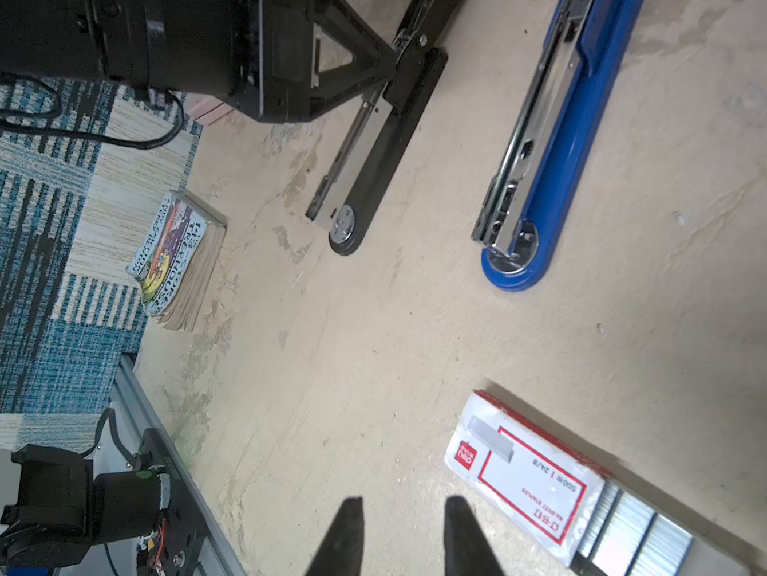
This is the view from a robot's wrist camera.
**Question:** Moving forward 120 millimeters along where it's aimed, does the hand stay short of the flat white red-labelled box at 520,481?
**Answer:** No

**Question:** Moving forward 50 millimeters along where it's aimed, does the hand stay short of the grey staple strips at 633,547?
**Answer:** No

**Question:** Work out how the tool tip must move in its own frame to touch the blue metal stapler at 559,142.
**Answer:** Right by 80 millimeters, then up by 68 millimeters, then forward by 144 millimeters

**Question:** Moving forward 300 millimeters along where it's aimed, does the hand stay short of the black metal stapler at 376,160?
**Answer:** No

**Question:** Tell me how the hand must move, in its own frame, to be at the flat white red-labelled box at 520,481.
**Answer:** Right by 55 millimeters, then down by 59 millimeters, then forward by 60 millimeters

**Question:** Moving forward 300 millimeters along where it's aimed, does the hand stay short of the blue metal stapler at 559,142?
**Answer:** No

